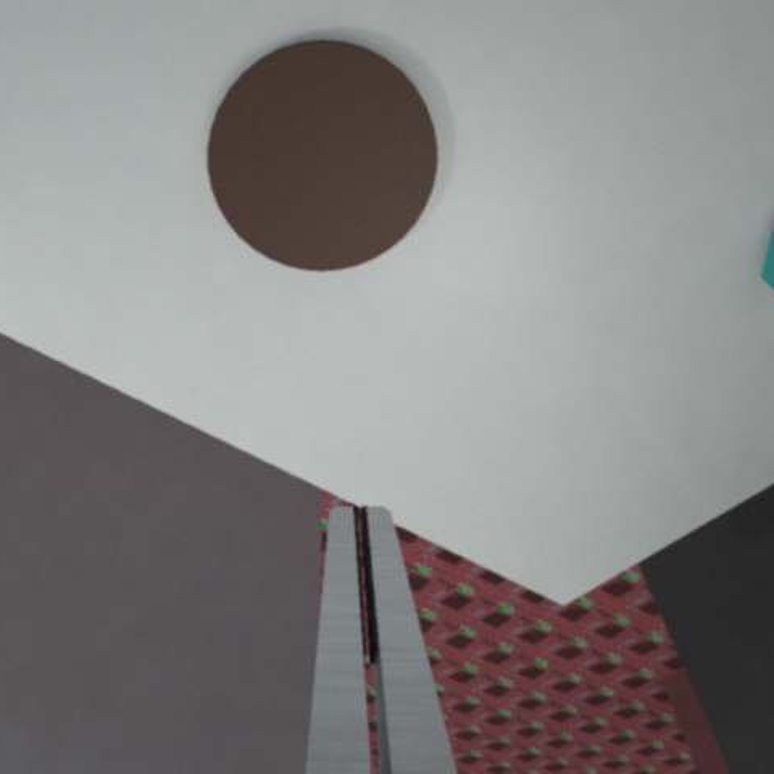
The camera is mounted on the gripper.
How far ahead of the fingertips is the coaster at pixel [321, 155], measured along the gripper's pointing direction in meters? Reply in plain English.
About 0.19 m along the axis.
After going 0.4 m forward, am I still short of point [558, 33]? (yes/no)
no
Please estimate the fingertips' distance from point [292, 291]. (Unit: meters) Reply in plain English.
Something like 0.20 m.
